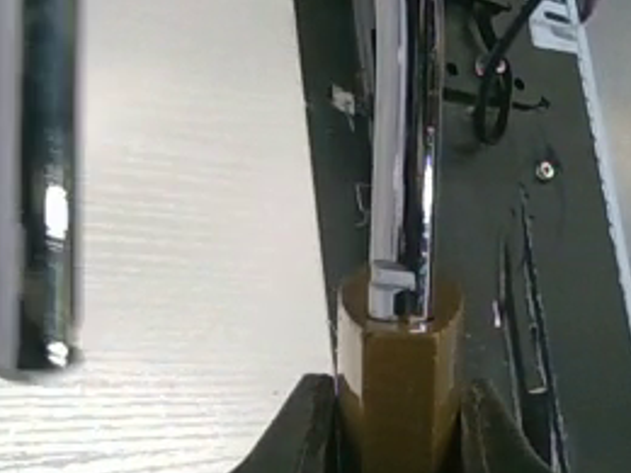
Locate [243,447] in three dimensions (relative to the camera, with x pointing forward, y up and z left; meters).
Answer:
(0.316, -0.070, 0.023)

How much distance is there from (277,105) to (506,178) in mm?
113

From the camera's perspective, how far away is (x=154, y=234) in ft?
1.05

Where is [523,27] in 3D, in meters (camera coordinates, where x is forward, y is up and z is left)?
(0.441, 0.098, -0.098)

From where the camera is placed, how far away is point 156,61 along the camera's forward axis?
342mm

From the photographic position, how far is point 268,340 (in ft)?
1.09

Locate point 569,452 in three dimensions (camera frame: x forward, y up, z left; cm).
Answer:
(38.4, -9.1, -10.6)

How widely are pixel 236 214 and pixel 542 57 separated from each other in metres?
0.19

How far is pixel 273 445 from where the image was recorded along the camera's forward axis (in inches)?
4.35

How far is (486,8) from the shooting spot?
0.43 m

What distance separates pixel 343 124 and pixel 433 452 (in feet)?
0.99

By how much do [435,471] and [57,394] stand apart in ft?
0.67

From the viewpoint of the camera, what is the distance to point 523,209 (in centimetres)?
41.4

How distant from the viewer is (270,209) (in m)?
0.35

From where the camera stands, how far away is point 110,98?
0.33 meters

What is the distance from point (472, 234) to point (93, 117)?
161 mm

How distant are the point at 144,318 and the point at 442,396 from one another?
8.45 inches

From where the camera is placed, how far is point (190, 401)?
1.019 feet
